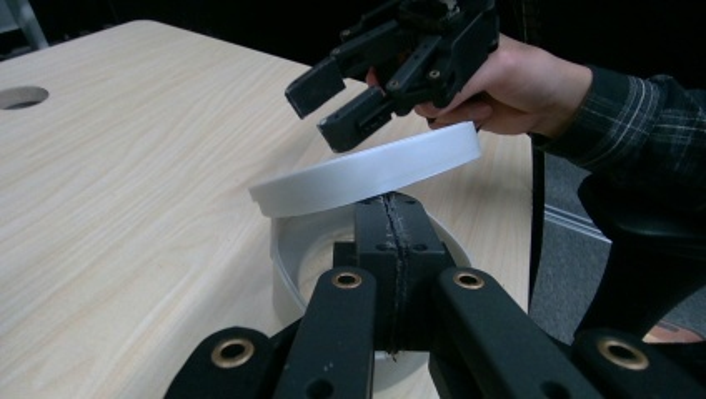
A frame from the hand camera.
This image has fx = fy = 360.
Prompt: Give me the depth of the lidded jar at <367, 170>. (in meters)
Response: The lidded jar at <367, 170> has a depth from the camera of 0.11 meters.

Prompt: depth of point <508, 228>
(in meters)
Response: Point <508, 228> appears at a camera distance of 0.32 meters.

Prompt: Give the depth of point <571, 195> relative to the camera. (in meters)
Response: Judging by eye, point <571, 195> is 1.42 meters from the camera.

Prompt: What's the camera's distance to point <14, 225> (meters)?
Response: The camera sees point <14, 225> at a depth of 0.26 meters.

